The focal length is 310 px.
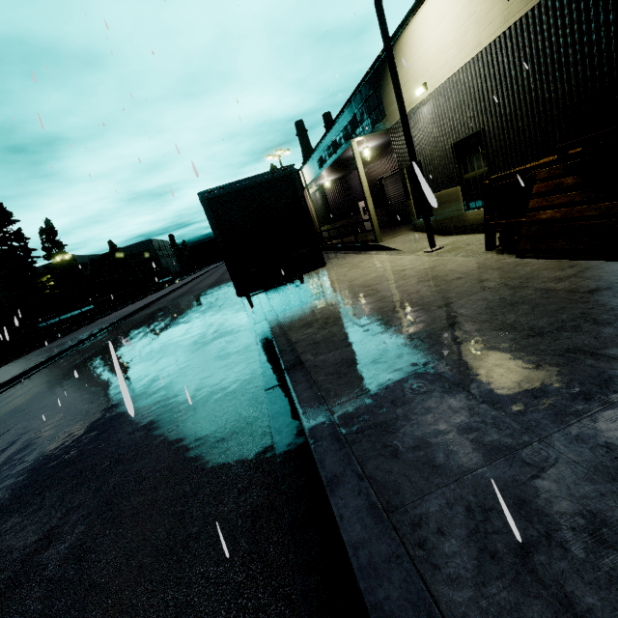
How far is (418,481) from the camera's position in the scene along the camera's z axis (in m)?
2.26

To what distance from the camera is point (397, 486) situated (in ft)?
7.47

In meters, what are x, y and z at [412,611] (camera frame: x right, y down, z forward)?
(0.52, 1.51, 1.54)

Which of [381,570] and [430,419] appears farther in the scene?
[430,419]

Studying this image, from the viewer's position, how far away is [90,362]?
12570 mm

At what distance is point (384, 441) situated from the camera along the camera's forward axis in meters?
2.74

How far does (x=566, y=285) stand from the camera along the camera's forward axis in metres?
4.54

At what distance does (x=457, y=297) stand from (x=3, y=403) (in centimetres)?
1450

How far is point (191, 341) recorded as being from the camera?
10258mm

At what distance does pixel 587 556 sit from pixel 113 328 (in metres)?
26.0

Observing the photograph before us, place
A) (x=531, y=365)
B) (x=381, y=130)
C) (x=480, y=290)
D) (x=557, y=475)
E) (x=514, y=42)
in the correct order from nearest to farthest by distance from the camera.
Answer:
(x=557, y=475), (x=531, y=365), (x=480, y=290), (x=514, y=42), (x=381, y=130)

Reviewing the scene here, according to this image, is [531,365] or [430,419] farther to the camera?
[531,365]

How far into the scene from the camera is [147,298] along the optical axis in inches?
1730

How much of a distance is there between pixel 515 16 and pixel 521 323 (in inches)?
351

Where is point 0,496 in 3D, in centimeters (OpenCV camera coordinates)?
(-456, 278, 457)

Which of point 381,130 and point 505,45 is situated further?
point 381,130

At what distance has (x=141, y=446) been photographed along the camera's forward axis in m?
4.63

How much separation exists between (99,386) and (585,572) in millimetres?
10107

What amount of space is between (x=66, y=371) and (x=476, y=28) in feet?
60.4

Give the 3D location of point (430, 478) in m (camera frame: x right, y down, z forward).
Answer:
(0.88, 1.23, 2.25)

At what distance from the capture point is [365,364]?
4227 mm

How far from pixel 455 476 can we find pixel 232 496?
212 centimetres

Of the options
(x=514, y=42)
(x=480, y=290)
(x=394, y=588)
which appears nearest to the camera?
(x=394, y=588)
